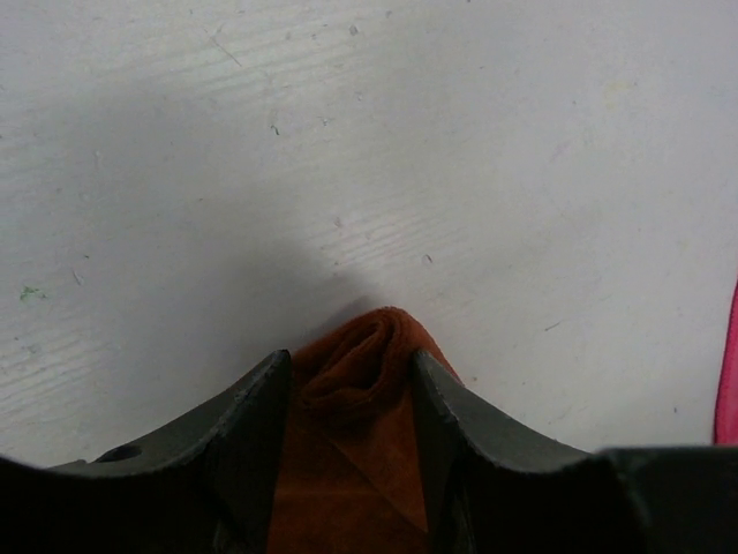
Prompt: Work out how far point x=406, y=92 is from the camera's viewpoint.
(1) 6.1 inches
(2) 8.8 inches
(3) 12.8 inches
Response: 1

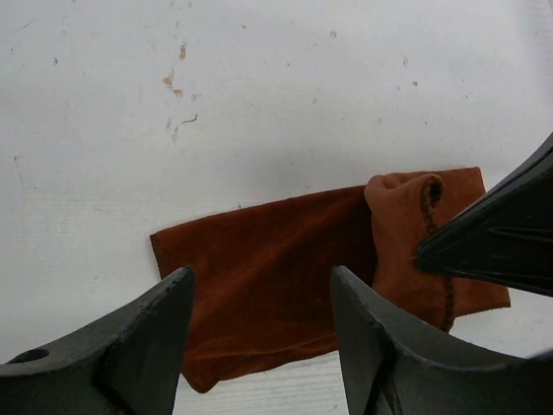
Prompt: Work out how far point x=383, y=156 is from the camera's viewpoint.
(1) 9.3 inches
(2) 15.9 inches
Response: 2

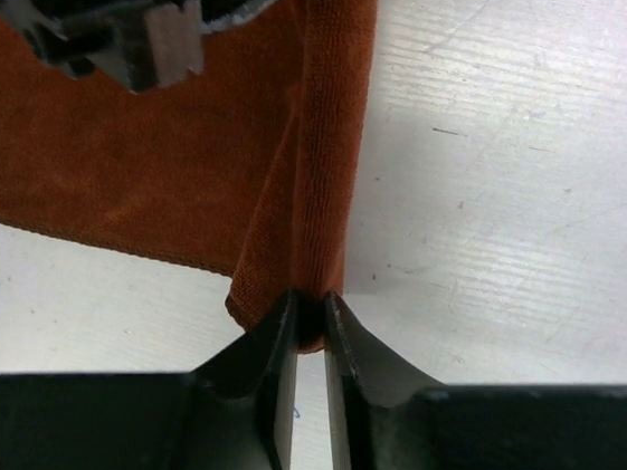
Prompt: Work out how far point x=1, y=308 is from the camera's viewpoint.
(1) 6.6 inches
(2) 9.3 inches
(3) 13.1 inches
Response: 2

